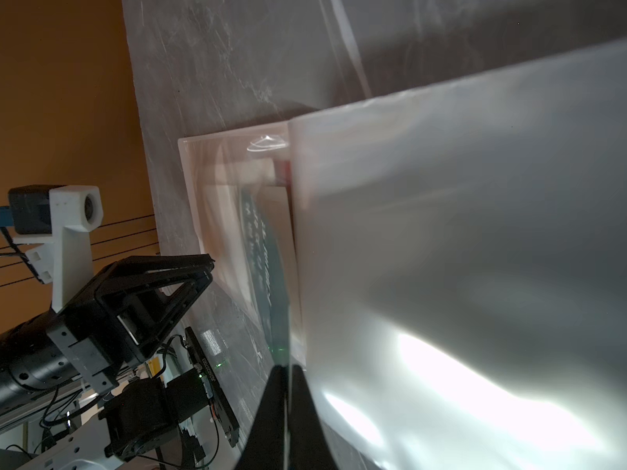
**Length of the straight line joining the spot at pixel [69, 104] and the spot at pixel [432, 44]?
(A) 35.5 cm (B) 52.3 cm (C) 24.1 cm (D) 77.1 cm**
(B) 52.3 cm

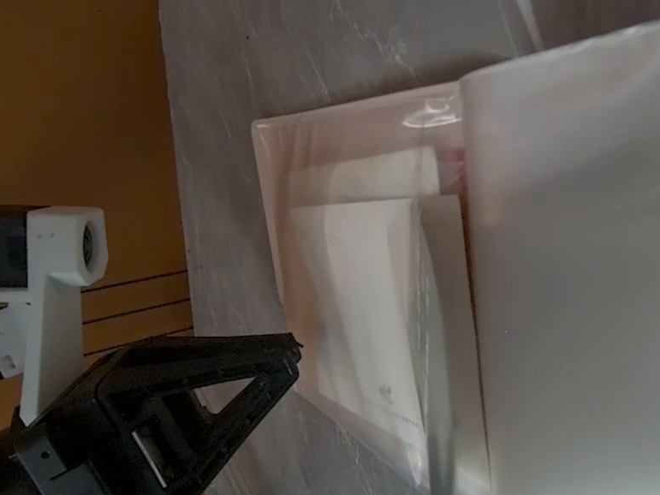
**Length of the straight line joining the spot at pixel [449, 46] and the spot at pixel [270, 487]?
(A) 41.7 cm (B) 79.6 cm**
(A) 41.7 cm

